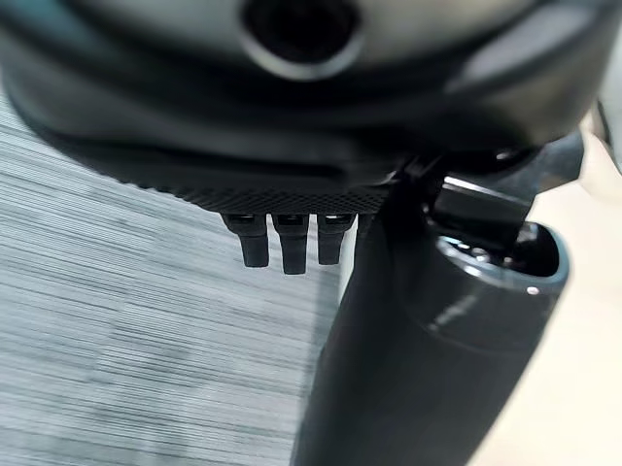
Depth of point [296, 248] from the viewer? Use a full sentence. Measured from the camera, point [296, 248] is 152 millimetres away.
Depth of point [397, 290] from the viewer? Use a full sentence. Measured from the camera, point [397, 290] is 65 millimetres away.
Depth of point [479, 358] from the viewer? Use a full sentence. Measured from the camera, point [479, 358] is 62 millimetres away.
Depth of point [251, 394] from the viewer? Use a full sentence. Measured from the camera, point [251, 394] is 626 millimetres away.
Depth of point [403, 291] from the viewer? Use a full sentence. Measured from the camera, point [403, 291] is 64 millimetres away.
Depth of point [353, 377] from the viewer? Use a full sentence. Measured from the camera, point [353, 377] is 77 millimetres away.
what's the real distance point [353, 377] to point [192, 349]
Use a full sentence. Measured in 3D, the distance from point [353, 377] to point [192, 349] is 647 millimetres.
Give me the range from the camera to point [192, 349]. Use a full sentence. Point [192, 349] is at a depth of 625 millimetres.
